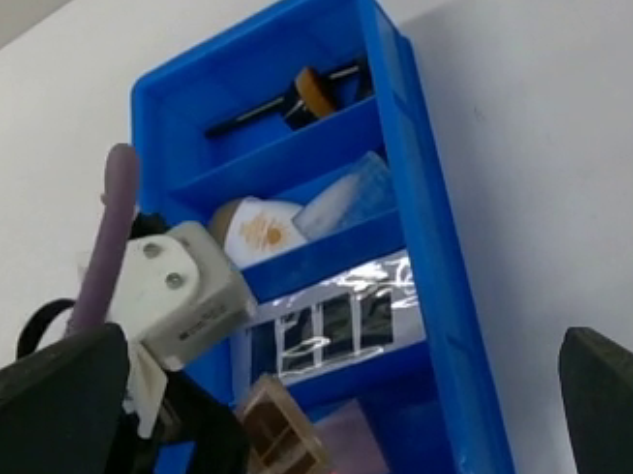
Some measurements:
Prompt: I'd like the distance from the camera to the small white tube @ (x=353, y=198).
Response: 18.9 inches, roughly.

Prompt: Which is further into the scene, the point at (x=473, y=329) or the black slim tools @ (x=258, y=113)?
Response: The black slim tools @ (x=258, y=113), it's more distant.

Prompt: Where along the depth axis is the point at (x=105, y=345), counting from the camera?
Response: Roughly 5.7 inches from the viewpoint.

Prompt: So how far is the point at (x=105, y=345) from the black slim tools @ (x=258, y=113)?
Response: That's roughly 18.2 inches.

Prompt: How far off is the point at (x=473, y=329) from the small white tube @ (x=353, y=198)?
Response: Around 4.4 inches.

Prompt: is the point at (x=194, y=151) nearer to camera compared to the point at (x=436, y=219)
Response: no

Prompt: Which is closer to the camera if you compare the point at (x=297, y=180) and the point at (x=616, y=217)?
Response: Going with the point at (x=616, y=217).

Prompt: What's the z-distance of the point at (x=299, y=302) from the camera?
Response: About 20.4 inches.

